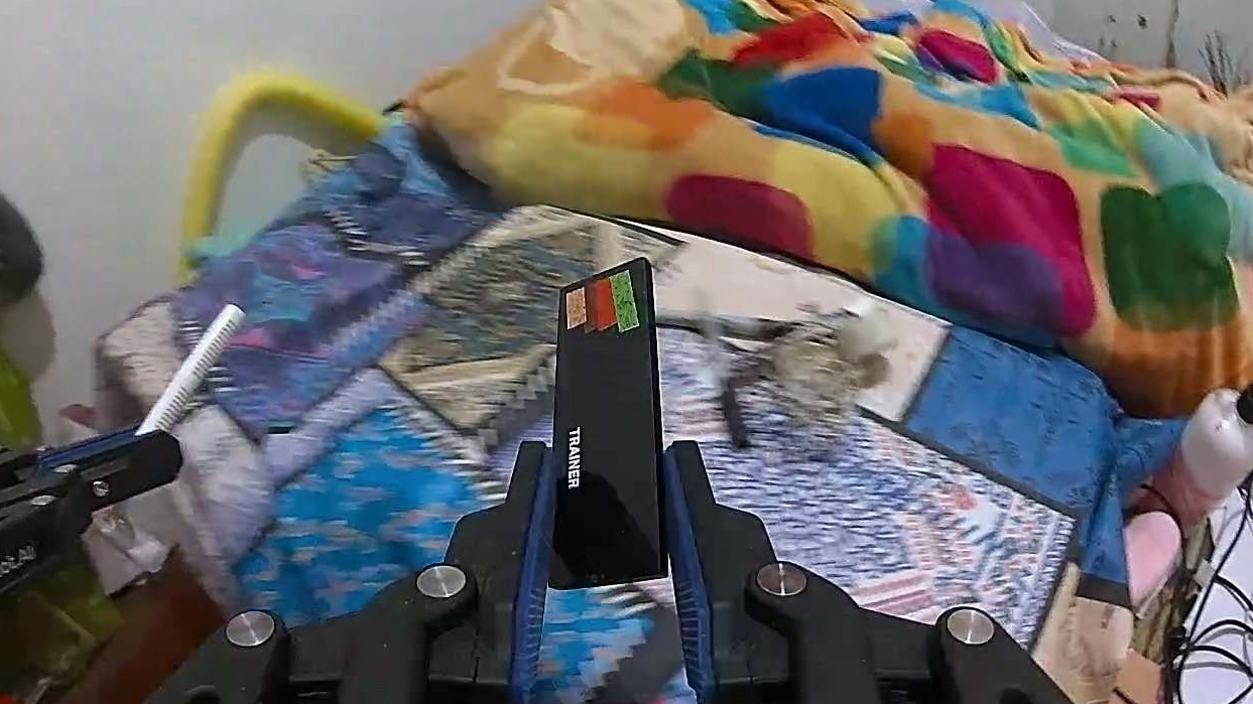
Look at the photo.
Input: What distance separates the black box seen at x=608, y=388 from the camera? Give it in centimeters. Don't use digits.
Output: thirteen centimetres
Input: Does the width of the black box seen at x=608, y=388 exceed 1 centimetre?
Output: yep
